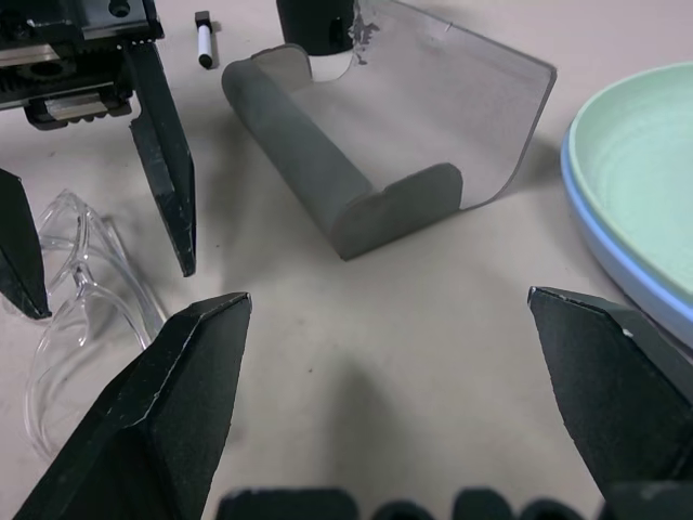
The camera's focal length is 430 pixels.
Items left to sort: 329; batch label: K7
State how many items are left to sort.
329 items
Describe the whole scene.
Dark gripper fingers reach over a pale tabletop, with another robot gripper visible at the upper left. On the table are a grey holder-like object with a curved lip, a clear plastic item, a small black and white marker-like object, and green and blue round dishes.
What distance separates the surface at column 29, row 424 from the camera? Measure in cm.
12.9cm.
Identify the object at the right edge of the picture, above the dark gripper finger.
It is a pale green round dish stacked on a blue one.
How much farther into the scene does the spot @ column 379, row 120 lie than the blue plate @ column 606, row 267? Measure in cm.
8.3cm.
Which object has the greater depth, the surface at column 279, row 446 or the surface at column 92, row 268?
The surface at column 92, row 268.
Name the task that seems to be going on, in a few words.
Robot grippers handling tabletop objects
